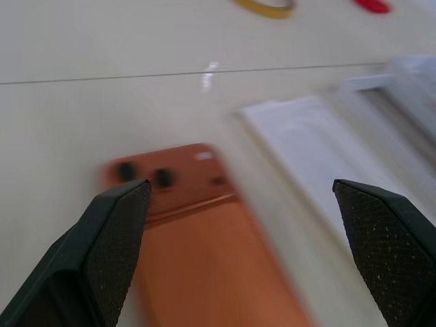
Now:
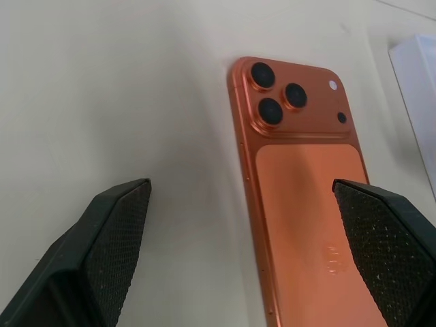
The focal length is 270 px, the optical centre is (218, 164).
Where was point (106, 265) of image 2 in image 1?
on the gripper
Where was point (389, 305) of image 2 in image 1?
on the gripper
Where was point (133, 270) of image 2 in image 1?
on the gripper
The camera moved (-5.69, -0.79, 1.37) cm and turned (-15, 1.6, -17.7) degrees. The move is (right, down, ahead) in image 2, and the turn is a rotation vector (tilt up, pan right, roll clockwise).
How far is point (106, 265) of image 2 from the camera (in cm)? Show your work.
In image 1: it moves with the camera, so can't triangulate
Estimated depth: about 6.3 cm
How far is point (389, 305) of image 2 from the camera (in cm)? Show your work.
In image 1: it moves with the camera, so can't triangulate
Estimated depth: about 6.8 cm
